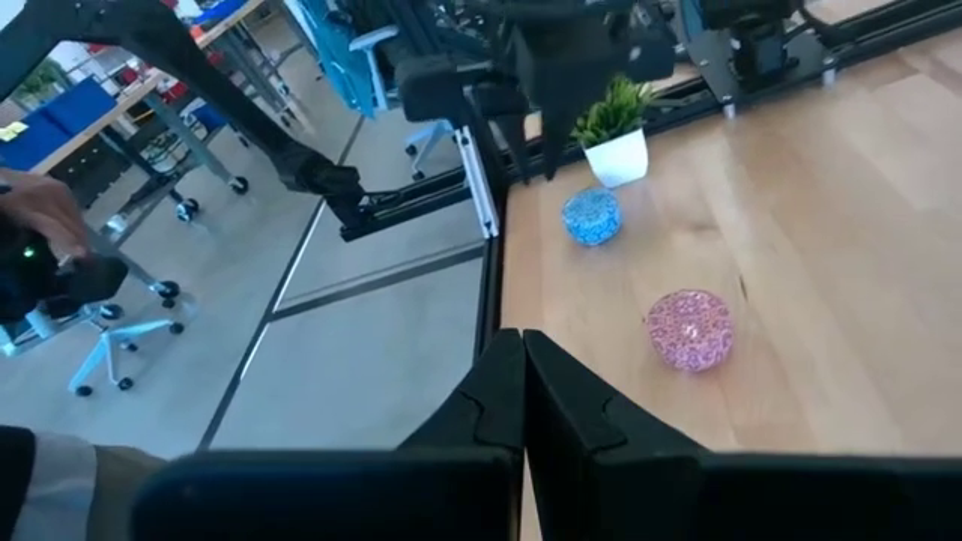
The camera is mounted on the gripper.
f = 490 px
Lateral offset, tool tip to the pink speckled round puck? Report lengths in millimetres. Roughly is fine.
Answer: 154 millimeters to the right
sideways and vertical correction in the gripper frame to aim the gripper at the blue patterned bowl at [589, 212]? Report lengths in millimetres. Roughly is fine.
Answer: 108 millimeters to the right, 75 millimeters down
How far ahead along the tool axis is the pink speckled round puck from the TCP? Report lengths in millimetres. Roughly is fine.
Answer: Around 249 millimeters
